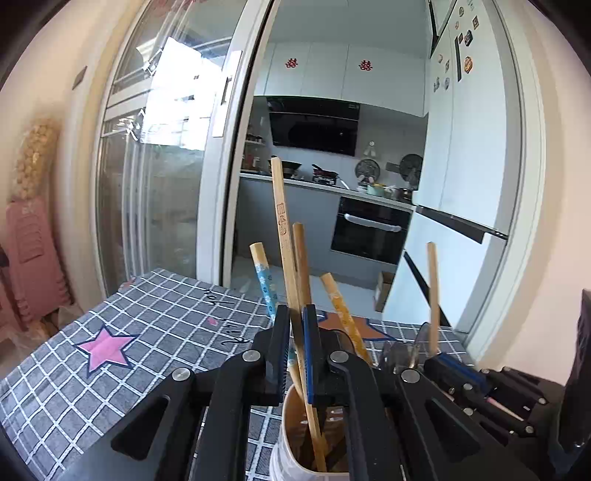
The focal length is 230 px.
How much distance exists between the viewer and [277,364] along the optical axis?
0.08 metres

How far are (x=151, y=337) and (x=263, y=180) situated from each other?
5.800ft

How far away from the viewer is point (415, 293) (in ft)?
2.91

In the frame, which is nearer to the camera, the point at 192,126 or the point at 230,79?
the point at 230,79

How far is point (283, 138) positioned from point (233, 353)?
7.454ft

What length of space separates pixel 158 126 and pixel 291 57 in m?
1.93

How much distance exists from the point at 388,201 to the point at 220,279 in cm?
153.0

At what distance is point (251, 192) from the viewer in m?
1.94

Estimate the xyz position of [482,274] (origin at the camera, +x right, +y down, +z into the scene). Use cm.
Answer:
(44.9, 5.1, 42.1)

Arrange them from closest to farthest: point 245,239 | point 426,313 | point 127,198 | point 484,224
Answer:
point 484,224, point 127,198, point 426,313, point 245,239

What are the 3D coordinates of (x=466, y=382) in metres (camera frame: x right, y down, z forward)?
(0.113, 0.086, 0.103)

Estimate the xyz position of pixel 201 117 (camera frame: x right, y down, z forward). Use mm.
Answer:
(-223, -311, 422)

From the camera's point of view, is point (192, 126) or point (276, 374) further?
point (192, 126)

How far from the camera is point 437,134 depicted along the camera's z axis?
0.87 m

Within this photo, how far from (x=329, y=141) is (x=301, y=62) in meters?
0.87

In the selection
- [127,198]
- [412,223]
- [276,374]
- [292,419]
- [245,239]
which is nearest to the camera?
[276,374]

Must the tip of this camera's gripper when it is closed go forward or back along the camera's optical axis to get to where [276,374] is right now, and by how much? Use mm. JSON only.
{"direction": "back", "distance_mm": 58}

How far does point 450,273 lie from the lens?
1.967ft

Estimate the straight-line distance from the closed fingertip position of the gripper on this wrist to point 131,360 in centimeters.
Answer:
28.9

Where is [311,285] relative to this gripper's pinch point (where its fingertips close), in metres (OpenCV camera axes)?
(0.110, 0.226, 1.688)

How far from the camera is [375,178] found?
6.868 ft

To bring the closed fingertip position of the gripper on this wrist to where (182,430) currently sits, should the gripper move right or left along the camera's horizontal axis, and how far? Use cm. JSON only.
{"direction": "left", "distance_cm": 3.3}

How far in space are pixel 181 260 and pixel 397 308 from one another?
3.439 feet

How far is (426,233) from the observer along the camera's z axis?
91.6 centimetres

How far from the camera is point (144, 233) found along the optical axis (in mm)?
591

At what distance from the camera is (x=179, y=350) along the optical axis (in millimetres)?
290
